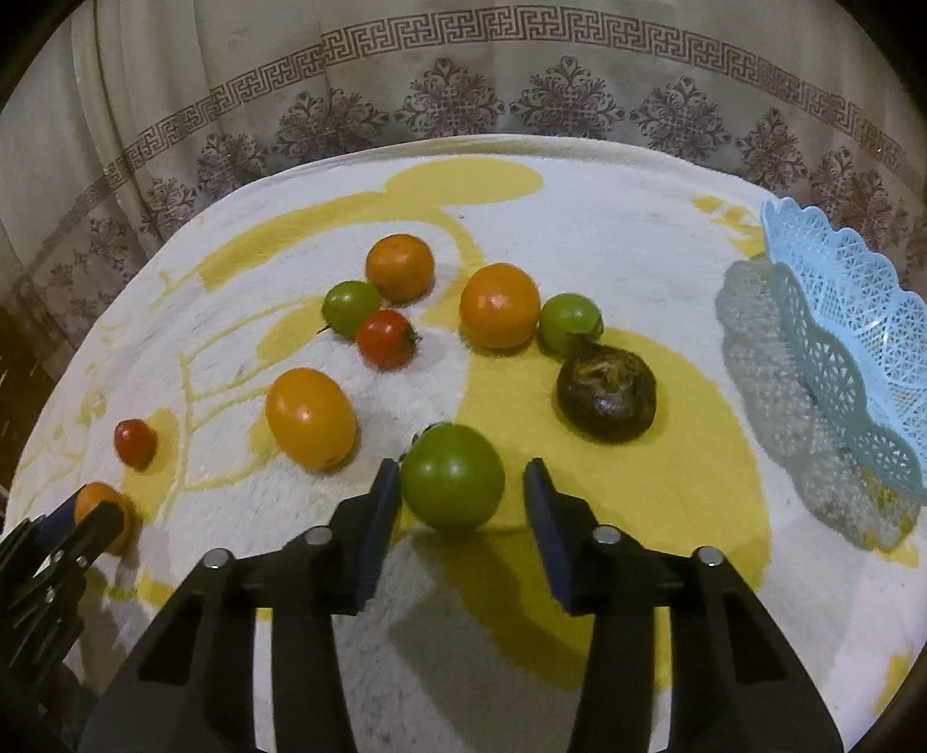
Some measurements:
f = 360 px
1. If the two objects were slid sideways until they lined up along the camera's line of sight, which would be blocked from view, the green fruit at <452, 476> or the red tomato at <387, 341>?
the red tomato
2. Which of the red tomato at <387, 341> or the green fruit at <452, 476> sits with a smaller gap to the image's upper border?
the red tomato
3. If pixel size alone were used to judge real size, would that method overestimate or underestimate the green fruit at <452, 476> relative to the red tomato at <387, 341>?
overestimate
